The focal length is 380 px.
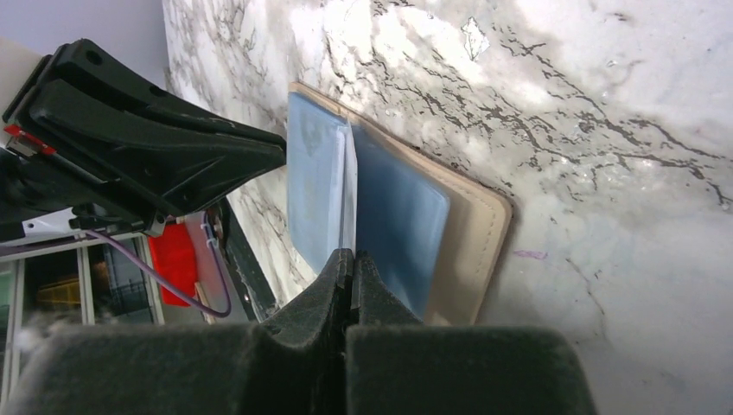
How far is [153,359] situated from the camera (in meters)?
0.032

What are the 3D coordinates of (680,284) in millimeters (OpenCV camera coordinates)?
(67, 16, 79)

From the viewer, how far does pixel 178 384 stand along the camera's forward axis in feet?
0.100

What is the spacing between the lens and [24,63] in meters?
0.191

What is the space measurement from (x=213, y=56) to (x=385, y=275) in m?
0.316

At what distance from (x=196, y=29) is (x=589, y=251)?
448 millimetres

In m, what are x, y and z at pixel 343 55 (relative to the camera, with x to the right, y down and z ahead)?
(-0.012, -0.070, 0.171)

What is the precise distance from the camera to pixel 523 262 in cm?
11.2

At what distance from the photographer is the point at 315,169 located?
0.195 meters

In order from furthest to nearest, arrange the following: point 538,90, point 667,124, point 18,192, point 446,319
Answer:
point 18,192 → point 446,319 → point 538,90 → point 667,124

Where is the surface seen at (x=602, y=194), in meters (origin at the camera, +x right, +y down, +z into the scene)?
(0.056, -0.004, 0.089)

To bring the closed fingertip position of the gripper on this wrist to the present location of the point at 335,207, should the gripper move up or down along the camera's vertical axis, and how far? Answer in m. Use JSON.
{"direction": "up", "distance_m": 0.020}

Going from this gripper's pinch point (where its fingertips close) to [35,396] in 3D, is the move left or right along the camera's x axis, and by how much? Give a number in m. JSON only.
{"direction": "left", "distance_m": 0.022}

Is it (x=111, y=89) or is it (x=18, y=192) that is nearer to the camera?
(x=111, y=89)

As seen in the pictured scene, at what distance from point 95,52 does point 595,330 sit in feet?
0.843

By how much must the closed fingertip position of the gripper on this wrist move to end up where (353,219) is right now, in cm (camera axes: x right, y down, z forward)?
(-0.2, -1.5, 2.1)

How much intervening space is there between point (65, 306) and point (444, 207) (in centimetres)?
284.7

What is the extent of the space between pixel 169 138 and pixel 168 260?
0.713m

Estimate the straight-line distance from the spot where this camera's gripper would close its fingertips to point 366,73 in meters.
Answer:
0.077

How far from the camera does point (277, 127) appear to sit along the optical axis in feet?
0.850

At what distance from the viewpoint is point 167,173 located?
0.742 feet

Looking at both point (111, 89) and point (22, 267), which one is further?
point (22, 267)

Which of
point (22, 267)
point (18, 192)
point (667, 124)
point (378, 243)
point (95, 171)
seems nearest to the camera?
point (667, 124)

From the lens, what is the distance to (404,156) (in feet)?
0.485

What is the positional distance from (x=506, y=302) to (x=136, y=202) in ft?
0.725

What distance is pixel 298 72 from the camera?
214 mm

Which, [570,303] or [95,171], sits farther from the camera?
[95,171]
